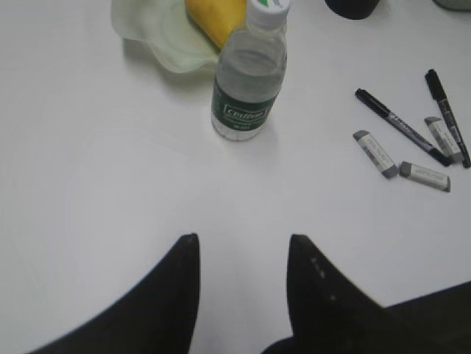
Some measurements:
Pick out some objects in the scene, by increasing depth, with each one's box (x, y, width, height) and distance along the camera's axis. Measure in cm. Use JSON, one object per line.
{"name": "clear plastic water bottle", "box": [212, 0, 78, 141], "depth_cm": 30.0}
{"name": "white and gray eraser", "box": [400, 162, 50, 30], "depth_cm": 41.1}
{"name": "white and gray eraser", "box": [353, 130, 46, 48], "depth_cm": 41.2}
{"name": "yellow fruit", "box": [185, 0, 62, 48], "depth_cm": 41.4}
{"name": "white and gray eraser", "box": [425, 117, 39, 46], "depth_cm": 43.0}
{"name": "black marker pen", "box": [355, 88, 97, 79], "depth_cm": 44.6}
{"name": "gray-green object", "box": [111, 0, 108, 73], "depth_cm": 44.7}
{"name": "black marker pen", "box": [425, 69, 46, 99], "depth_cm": 46.6}

